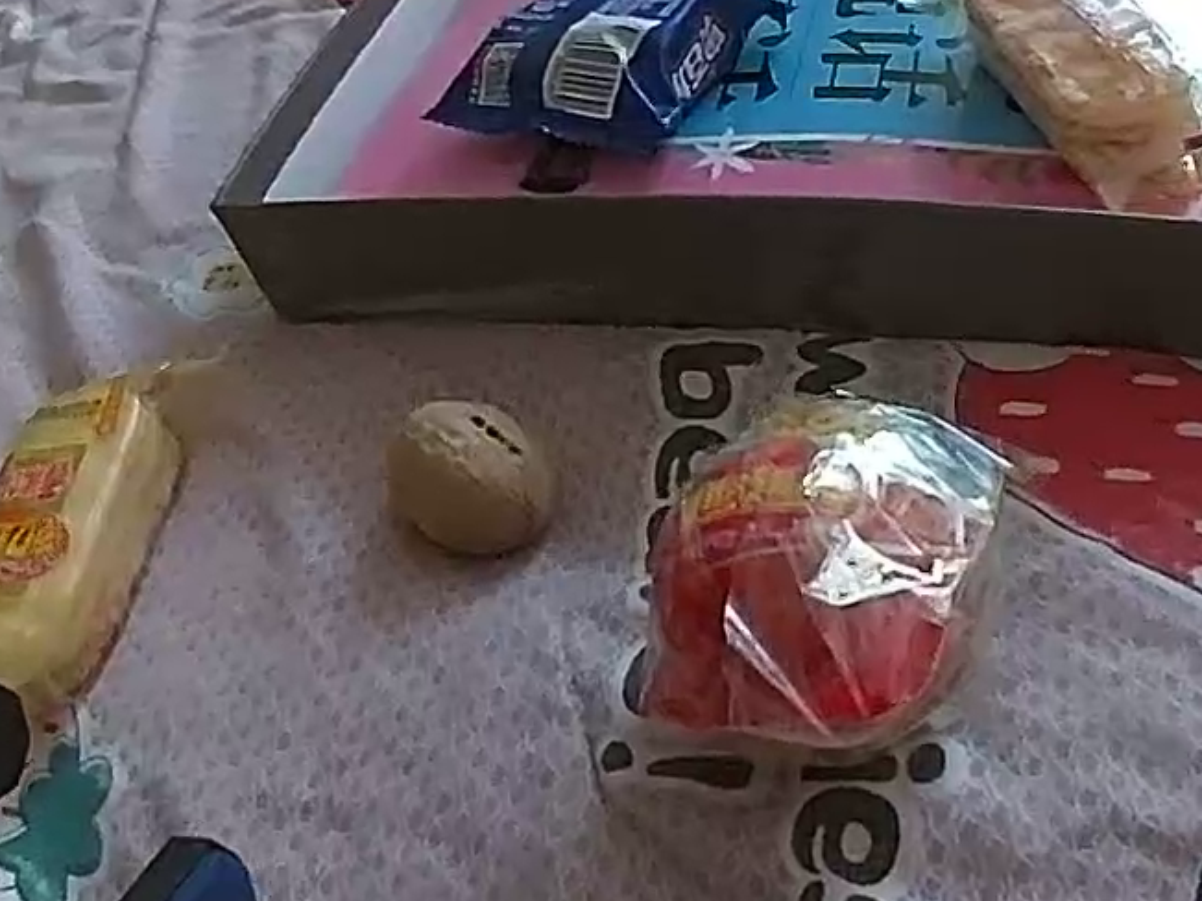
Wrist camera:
How about the red snack bag, does it exceed 3 centimeters across? Reply YES or NO. YES
How far is the blue packet at (x=606, y=63) to the red snack bag at (x=811, y=564)? (Unit: cm) Leave out the unit. 17.5
Could you estimate how far the blue packet is from the camera? (Unit: cm) Leave out the unit. 26.8
